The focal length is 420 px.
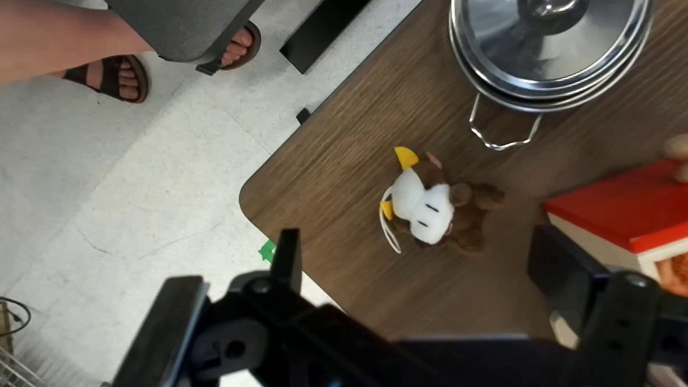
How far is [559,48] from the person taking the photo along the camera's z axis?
207mm

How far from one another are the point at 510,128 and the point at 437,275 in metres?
0.105

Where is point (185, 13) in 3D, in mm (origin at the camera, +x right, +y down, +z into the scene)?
(-72, -82, 194)

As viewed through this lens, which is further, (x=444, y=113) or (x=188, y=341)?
(x=444, y=113)

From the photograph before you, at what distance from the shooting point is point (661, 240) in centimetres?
17.1

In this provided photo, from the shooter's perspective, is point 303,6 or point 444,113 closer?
point 444,113

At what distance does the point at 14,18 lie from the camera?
464 millimetres

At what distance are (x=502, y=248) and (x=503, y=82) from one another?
0.373 ft

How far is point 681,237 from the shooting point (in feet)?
0.554

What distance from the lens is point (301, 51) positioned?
92.7 cm

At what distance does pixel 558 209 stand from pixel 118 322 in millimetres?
1191

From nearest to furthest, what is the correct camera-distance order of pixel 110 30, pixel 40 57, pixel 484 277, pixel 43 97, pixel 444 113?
pixel 444 113 → pixel 484 277 → pixel 40 57 → pixel 110 30 → pixel 43 97

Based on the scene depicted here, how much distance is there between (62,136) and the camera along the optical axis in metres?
1.029

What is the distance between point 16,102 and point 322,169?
1.095 meters

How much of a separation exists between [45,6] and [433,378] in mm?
627

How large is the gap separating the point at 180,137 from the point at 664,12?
95.4 cm

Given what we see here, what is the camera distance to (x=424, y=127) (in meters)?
0.261

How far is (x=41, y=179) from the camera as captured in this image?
1.059 m

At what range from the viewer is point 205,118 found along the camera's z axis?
38.89 inches

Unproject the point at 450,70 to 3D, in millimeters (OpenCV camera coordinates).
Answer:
(63, -73, 252)

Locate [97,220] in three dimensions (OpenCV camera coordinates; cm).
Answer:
(-62.1, 6.8, 106.9)

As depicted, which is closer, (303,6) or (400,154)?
(400,154)

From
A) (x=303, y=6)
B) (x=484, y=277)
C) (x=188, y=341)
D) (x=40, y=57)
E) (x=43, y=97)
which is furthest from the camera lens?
(x=43, y=97)
